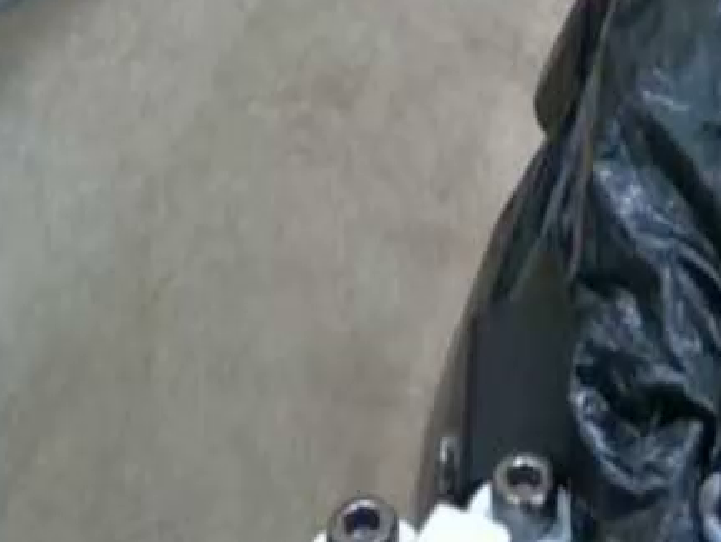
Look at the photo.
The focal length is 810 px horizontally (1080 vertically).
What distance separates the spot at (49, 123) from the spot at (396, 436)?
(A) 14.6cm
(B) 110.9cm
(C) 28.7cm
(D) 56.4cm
(C) 28.7cm
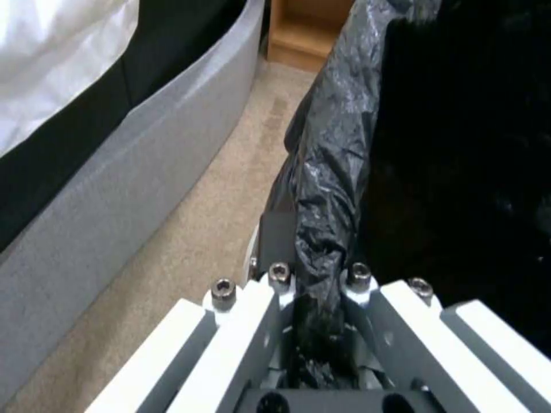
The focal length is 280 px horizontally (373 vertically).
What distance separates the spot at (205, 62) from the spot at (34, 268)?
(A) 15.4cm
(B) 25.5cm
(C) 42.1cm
(C) 42.1cm
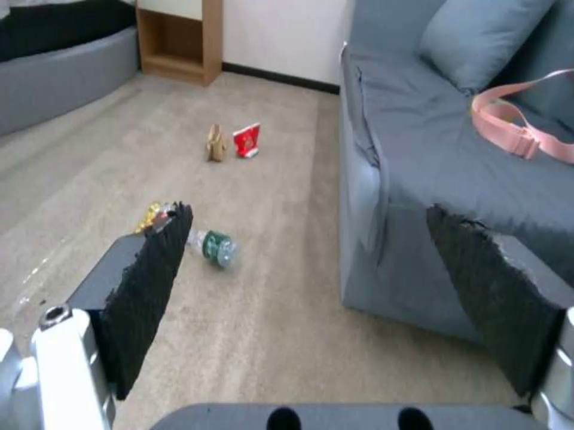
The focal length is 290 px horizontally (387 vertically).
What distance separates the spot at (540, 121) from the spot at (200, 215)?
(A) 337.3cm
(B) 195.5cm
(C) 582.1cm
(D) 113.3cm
(D) 113.3cm
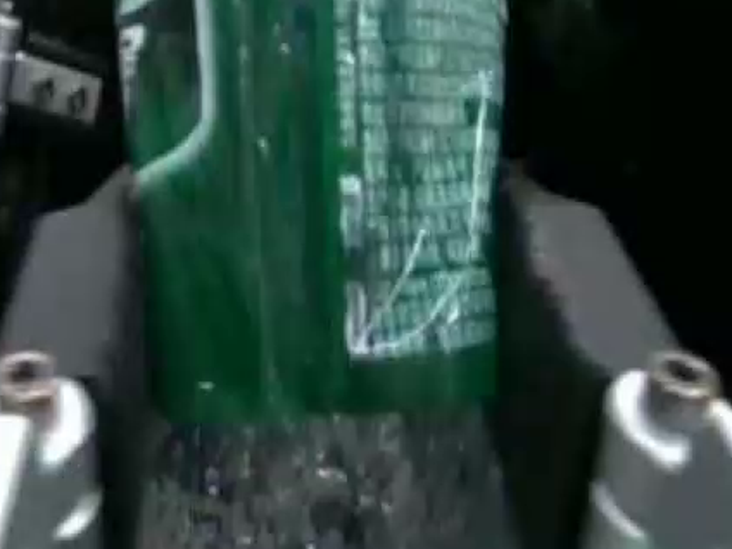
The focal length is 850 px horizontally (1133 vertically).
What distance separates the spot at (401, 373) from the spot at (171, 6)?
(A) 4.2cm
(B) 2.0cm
(A) 4.2cm
